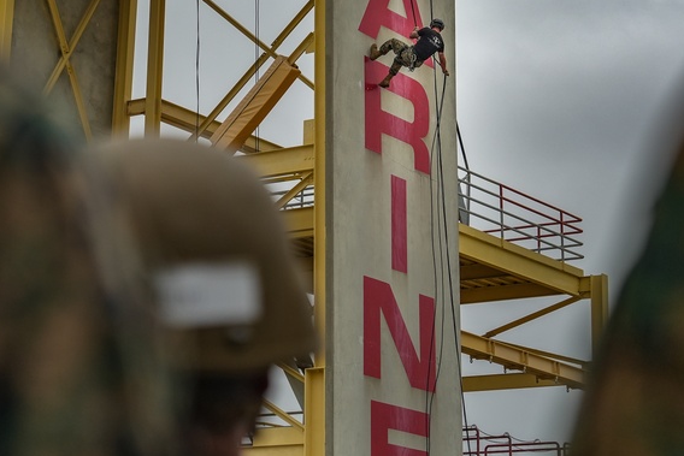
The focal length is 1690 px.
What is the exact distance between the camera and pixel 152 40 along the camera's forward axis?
28209mm

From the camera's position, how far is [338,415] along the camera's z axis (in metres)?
19.7

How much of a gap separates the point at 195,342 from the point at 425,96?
20.1 m

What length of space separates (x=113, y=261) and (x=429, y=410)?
66.1ft

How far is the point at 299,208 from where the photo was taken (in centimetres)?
2396

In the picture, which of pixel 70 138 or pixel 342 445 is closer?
pixel 70 138

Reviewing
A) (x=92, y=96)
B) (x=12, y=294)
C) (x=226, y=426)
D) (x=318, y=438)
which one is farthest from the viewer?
(x=92, y=96)

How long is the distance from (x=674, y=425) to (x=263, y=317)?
1.38 meters

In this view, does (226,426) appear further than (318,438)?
No

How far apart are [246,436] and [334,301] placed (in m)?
17.4

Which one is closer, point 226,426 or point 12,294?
point 12,294

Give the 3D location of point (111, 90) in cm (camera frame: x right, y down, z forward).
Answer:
(-371, -221, 2706)

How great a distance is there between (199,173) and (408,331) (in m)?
18.5

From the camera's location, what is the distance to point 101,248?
1.17m

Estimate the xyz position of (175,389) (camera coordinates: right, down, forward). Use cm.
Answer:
(-14, 14, 142)

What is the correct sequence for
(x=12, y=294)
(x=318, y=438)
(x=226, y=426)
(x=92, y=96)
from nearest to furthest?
(x=12, y=294) < (x=226, y=426) < (x=318, y=438) < (x=92, y=96)

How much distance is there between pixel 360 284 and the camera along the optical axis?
2062 centimetres

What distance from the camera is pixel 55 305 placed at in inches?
44.1

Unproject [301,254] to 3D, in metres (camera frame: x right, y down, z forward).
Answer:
(-0.60, 0.39, 25.23)

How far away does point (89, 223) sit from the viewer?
1165 millimetres

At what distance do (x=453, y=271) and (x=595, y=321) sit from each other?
8295mm

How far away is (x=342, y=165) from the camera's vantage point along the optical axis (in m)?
20.7

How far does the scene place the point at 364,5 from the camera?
2170 cm
